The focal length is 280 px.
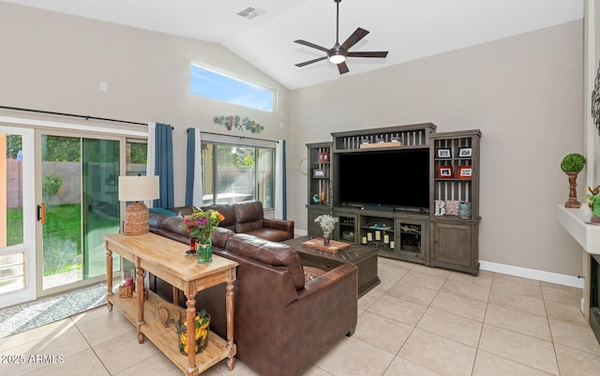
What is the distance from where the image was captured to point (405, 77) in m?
5.07

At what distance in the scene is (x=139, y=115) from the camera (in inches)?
166

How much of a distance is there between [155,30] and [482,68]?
5.08 meters

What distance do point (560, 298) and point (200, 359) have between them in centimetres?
409

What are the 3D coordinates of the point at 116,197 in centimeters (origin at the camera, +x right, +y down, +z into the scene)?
(-266, 14, 407)

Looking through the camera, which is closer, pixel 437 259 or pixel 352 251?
pixel 352 251

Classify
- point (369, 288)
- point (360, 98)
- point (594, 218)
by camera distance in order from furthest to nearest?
point (360, 98)
point (369, 288)
point (594, 218)

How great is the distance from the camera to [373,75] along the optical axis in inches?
215

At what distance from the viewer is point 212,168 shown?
5441 millimetres

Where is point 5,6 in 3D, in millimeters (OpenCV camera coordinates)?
(-3276, -2021, 3117)

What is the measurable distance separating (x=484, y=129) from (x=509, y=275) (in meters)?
2.21

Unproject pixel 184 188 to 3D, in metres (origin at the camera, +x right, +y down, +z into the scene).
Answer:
(-2.01, 0.02, 4.88)

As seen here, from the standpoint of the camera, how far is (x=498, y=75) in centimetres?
420

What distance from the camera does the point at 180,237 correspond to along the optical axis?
2861mm

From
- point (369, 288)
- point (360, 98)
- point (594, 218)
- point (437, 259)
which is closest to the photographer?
point (594, 218)

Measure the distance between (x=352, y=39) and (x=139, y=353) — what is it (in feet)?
12.0

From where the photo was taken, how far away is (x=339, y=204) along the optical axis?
18.5 ft

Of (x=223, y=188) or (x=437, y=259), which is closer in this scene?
(x=437, y=259)

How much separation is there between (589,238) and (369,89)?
4148 millimetres

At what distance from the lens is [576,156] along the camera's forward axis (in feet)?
10.2

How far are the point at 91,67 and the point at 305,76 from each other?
3780 mm

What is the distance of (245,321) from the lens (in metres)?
2.08
